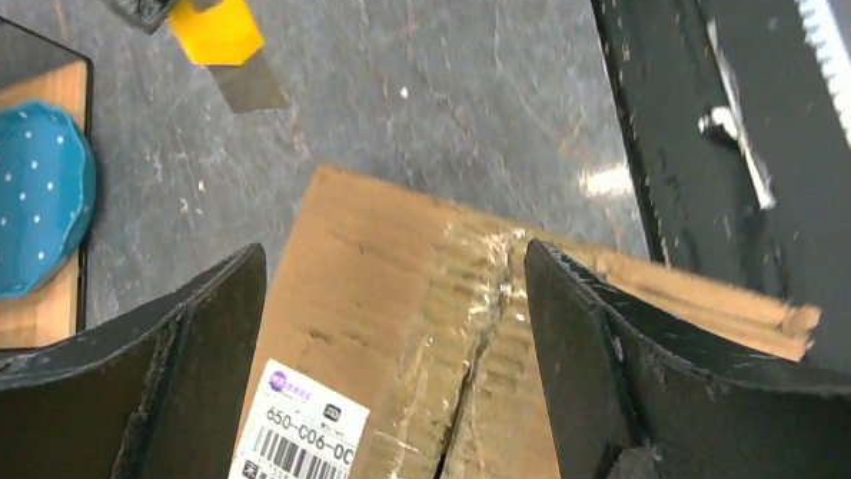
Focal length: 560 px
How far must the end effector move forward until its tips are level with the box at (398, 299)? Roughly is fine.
2 centimetres
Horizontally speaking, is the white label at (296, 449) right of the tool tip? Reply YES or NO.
NO
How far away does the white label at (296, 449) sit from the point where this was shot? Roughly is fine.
22 centimetres
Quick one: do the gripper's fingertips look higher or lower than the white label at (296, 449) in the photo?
higher
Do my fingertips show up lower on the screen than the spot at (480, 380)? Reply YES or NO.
NO
